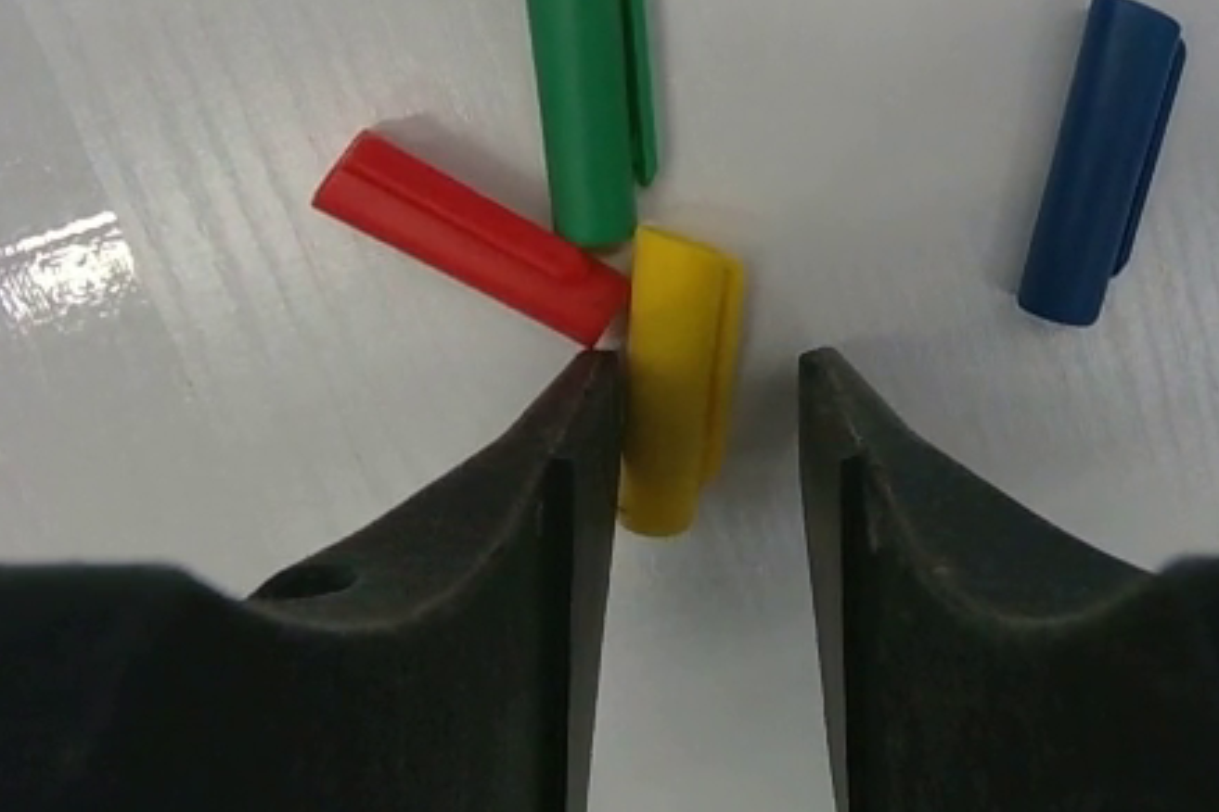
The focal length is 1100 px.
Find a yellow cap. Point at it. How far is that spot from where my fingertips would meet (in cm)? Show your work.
Where the fingertips would meet: pixel (708, 373), depth ≈ 15.0 cm
Yellow cap: pixel (683, 340), depth ≈ 14.2 cm
Forward = object depth − fingertip depth = 14.2 − 15.0 = -0.8 cm
Right of the fingertips ≈ -0.3 cm
Down from the fingertips ≈ -0.5 cm
Total distance = √(forward² + right² + down²) = √((-0.8)² + (-0.3)² + (-0.5)²) = 1.0 cm
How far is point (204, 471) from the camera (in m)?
0.153
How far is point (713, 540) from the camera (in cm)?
15.7
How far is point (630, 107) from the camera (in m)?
0.141
